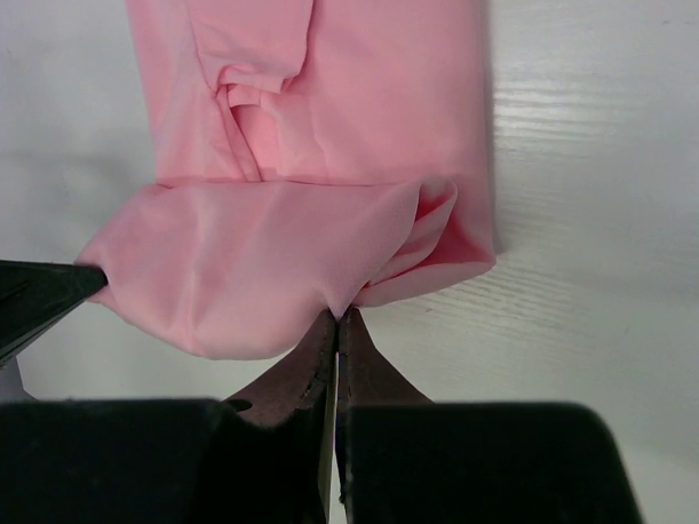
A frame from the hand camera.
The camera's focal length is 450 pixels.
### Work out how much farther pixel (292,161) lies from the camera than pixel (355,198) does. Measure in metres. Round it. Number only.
0.03

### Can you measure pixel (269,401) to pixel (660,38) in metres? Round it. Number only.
0.17

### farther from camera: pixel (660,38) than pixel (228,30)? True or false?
false

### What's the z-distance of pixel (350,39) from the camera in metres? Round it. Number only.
0.20

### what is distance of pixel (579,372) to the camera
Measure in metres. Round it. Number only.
0.19

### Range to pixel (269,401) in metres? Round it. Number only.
0.08

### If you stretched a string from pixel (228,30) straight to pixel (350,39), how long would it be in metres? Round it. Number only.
0.08

